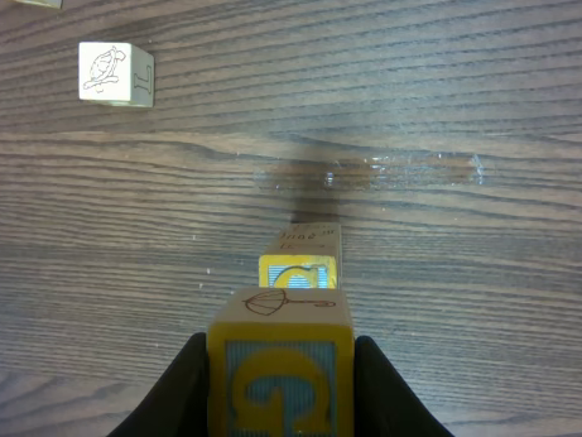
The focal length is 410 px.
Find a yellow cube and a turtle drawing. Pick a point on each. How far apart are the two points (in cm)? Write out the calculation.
Yellow cube: pixel (280, 342), depth ≈ 8.1 cm
Turtle drawing: pixel (101, 72), depth ≈ 22.0 cm
Gap in the image plane ≈ 14.2 cm
Depth gap = 22.0 - 8.1 = 13.9 cm
Total distance = √(gap in the image plane² + depth gap²) = √(14.2² + 13.9²) = 19.9 cm
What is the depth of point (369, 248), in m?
0.241
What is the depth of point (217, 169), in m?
0.248
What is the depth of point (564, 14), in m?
0.216
